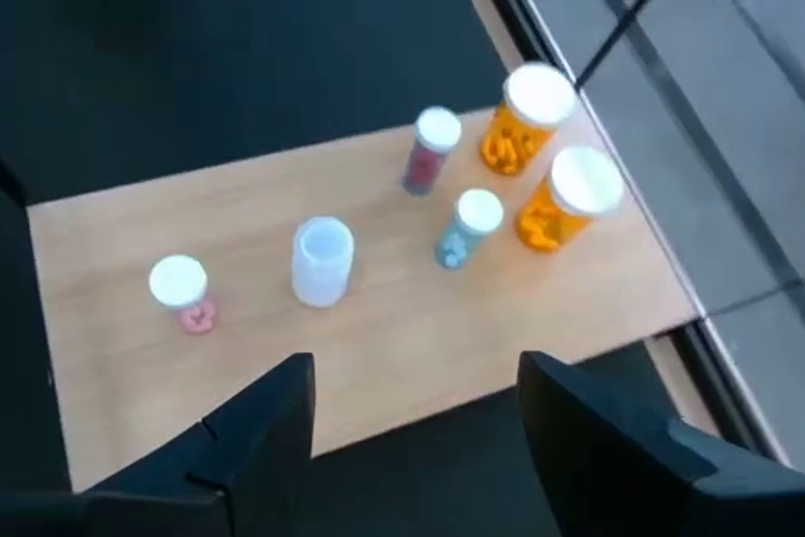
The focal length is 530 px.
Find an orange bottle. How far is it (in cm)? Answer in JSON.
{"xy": [539, 98], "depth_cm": 32.5}
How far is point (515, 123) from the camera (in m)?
0.331
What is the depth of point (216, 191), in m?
0.341
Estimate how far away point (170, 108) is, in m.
0.411
